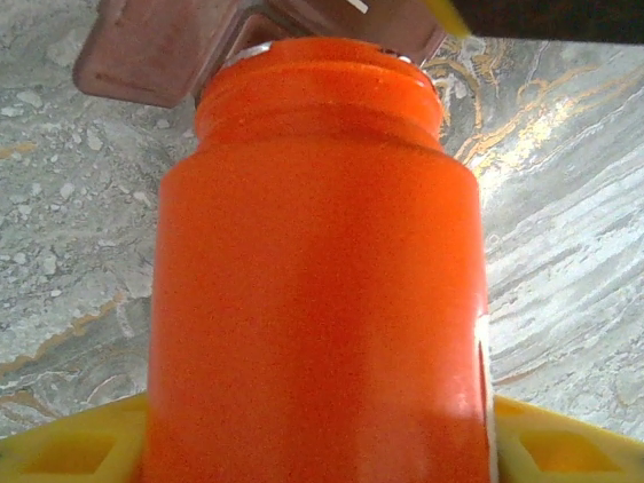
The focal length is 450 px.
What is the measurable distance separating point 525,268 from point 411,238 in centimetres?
10.8

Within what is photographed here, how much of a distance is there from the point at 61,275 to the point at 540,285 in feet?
0.505

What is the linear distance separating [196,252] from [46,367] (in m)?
0.106

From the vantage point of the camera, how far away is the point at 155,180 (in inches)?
4.80

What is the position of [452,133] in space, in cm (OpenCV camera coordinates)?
(3.8, -3.2, 13.2)

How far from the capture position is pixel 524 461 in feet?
0.205

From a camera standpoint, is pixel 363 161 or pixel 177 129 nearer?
pixel 363 161

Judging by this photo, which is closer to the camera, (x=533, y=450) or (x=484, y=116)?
(x=533, y=450)

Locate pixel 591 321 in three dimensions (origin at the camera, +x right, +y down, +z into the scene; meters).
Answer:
(0.100, 0.030, 0.168)

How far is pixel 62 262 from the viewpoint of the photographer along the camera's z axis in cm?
12.5

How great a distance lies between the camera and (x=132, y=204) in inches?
4.84

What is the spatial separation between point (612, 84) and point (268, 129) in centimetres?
12.3

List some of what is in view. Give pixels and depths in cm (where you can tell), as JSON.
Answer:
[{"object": "bright orange bottle", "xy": [319, 266], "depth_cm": 5.9}, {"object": "containers", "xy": [169, 31]}]

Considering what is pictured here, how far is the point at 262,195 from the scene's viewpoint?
61 mm

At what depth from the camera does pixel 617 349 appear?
17.5 cm

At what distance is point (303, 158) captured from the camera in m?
0.061

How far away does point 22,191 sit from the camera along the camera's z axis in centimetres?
11.7

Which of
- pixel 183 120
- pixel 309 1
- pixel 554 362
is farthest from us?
pixel 554 362
